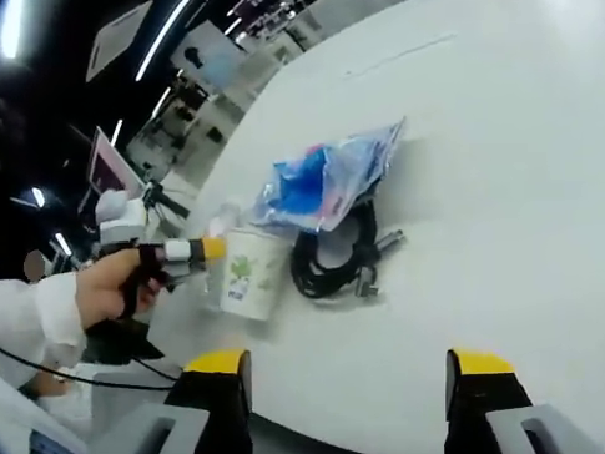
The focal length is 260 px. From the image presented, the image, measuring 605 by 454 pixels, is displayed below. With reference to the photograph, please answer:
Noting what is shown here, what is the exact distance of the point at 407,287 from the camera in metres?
0.181

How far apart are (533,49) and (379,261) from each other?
359mm

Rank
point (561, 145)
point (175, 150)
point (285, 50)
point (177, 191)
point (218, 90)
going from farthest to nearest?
point (175, 150) > point (218, 90) > point (285, 50) > point (177, 191) > point (561, 145)

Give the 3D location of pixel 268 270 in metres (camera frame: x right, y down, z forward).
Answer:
(-0.033, 0.041, 0.250)

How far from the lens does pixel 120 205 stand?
27.7cm

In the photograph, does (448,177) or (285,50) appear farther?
(285,50)

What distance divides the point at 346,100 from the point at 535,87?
309mm

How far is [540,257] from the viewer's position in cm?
11.7

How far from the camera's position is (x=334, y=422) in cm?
15.9

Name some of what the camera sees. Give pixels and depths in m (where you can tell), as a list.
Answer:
- cup [248, 273]: 0.243 m
- cable [334, 257]
- tabletop [553, 167]: 0.131 m

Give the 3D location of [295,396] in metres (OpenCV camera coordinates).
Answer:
(-0.012, 0.146, 0.196)

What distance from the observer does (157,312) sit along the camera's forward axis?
54.8 cm

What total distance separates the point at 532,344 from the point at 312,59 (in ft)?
3.188

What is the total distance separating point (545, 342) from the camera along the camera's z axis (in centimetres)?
9.2

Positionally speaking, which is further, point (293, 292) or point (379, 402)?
point (293, 292)

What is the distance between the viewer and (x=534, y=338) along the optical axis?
9.9 cm

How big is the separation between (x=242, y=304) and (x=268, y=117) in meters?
0.574

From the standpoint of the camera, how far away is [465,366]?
7.4cm
